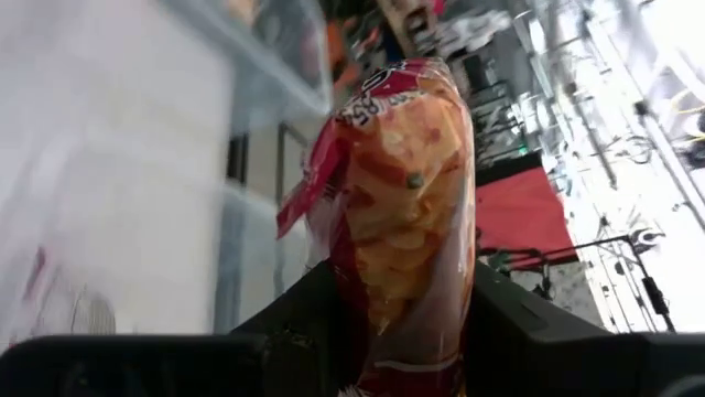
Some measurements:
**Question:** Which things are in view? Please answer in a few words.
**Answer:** Shiny packet, black gripper, clear plastic bins, red panel, metal framework

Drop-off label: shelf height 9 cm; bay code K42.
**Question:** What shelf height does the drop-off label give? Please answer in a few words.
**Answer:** 9 cm

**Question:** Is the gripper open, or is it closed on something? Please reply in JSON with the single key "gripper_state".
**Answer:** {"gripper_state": "closed on an object"}

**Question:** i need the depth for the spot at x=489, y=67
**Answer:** Looks like 474.7 centimetres.

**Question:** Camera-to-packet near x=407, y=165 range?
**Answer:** Roughly 6.6 centimetres.

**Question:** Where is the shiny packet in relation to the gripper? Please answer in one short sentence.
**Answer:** The shiny packet is between the black fingers of the gripper.

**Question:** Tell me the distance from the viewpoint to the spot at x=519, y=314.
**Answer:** It's about 6.4 centimetres away.

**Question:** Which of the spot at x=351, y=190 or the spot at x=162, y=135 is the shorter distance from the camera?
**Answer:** I'd say the spot at x=351, y=190.

